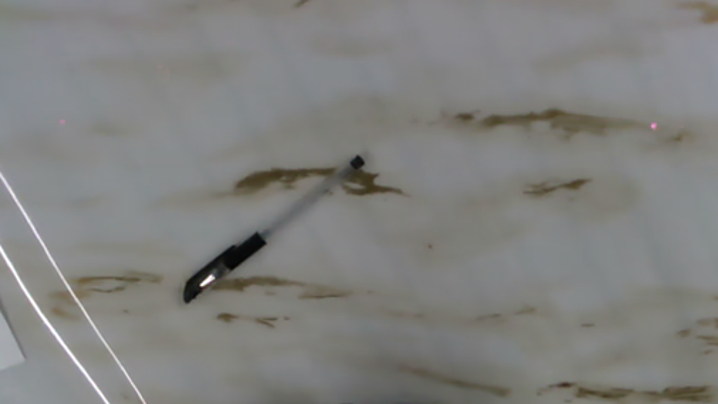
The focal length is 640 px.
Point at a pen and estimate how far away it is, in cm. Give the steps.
Location: (235, 256)
Edges: (184, 293), (362, 159)
Size in the image = √((362 − 184)² + (293 − 159)²) = 223 px
Real size ≈ 14.8 cm
Distance from the camera = focal length × real size ÷ size in the image = 640 × 14.8 ÷ 223 = 42.5 cm
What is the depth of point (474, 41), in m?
0.411
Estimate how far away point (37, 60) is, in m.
0.394
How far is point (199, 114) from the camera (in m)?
0.408
